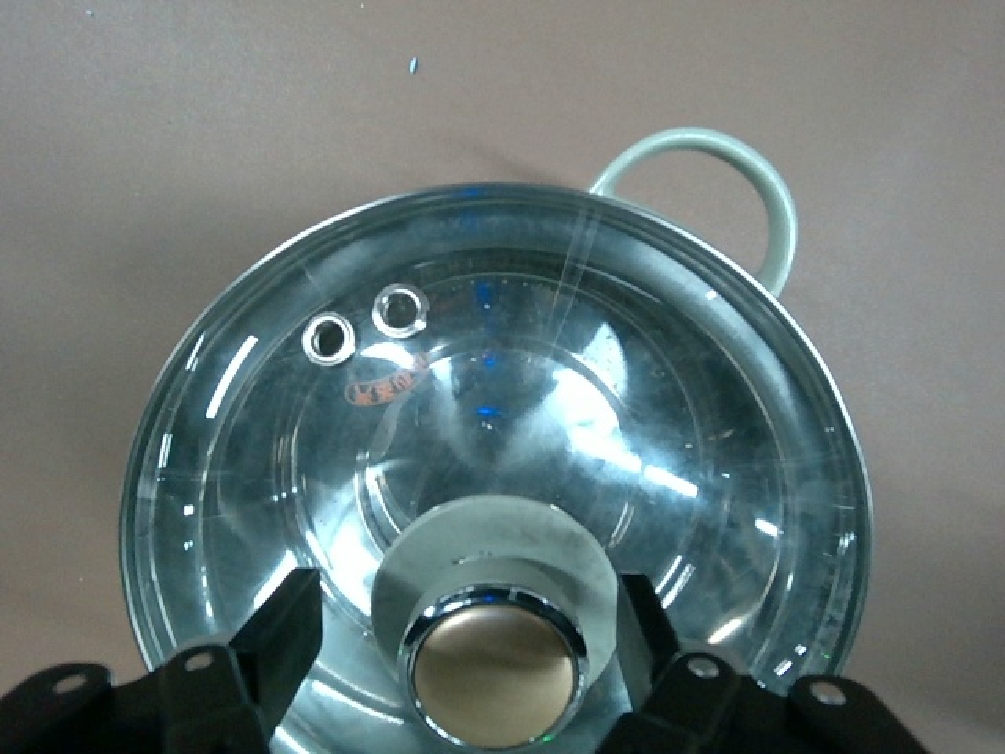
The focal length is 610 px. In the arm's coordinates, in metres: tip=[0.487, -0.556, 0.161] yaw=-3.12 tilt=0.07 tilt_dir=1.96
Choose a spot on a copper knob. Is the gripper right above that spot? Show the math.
Copper knob: at (490, 677)
Where the gripper would land: (469, 613)
Offset right in the image ≈ 0.006 m
Offset up in the image ≈ 0.001 m
Image right, in the arm's axes = (cos(yaw), sin(yaw)) = (cos(-3.12), sin(-3.12)) = (-1.000, -0.022)
Image up, in the arm's axes = (-sin(yaw), cos(yaw)) = (0.022, -1.000)
Move = offset right × image right + offset up × image up = 0.006 × (-1.000, -0.022) + 0.001 × (0.022, -1.000) = (-0.006, -0.001) m
New position = tip + move = (0.487, -0.556) + (-0.006, -0.001) = (0.481, -0.557) m
Distance to move = √((-0.006)² + (-0.001)²) = 0.006 m
Lined up (within 0.02 m)? 0.006 < 0.02, so yes
